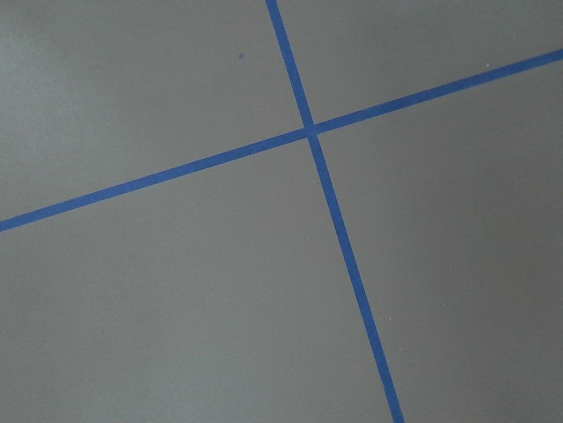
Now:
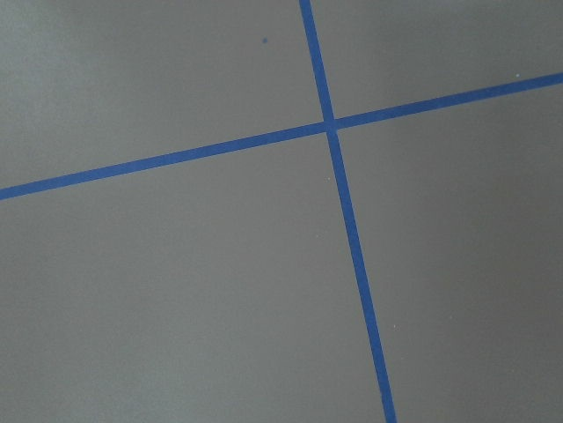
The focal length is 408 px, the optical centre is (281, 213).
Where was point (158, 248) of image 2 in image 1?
[157, 263]
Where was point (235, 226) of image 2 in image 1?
[228, 235]
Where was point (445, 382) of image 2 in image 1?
[445, 369]
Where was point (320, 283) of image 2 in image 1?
[315, 283]
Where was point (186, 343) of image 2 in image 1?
[191, 352]
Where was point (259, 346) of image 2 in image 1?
[262, 349]
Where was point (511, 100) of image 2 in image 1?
[484, 90]
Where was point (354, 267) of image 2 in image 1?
[346, 265]
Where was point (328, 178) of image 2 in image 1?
[313, 181]
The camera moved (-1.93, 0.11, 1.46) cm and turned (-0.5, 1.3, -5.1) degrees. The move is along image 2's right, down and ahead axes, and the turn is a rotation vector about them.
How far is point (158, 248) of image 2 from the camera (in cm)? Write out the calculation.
Match in image 1: (157, 263)
Lens distortion: small
Without the rotation = (157, 263) rotated by (0.5, -1.3, 5.1) degrees = (143, 248)
Shift in x = 143 − 158 = -15 px
Pixels from centre = 143 − 281 = -138 px
Depth = (focal length × move right − pixels from centre × move ahead) ÷ shift = (408 × (-1.93) − (-138) × 1.46) ÷ (-15) = (-787.44 − (-201.48)) ÷ (-15) = -585.96 ÷ (-15) = 39.1 cm
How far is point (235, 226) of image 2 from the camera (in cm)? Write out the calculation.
Match in image 1: (228, 235)
Lens distortion: small
Without the rotation = (228, 235) rotated by (0.5, -1.3, 5.1) degrees = (217, 226)
Shift in x = 217 − 235 = -18 px
Pixels from centre = 217 − 281 = -64 px
Depth = (focal length × move right − pixels from centre × move ahead) ÷ shift = (408 × (-1.93) − (-64) × 1.46) ÷ (-18) = (-787.44 − (-93.44)) ÷ (-18) = -694 ÷ (-18) = 38.6 cm
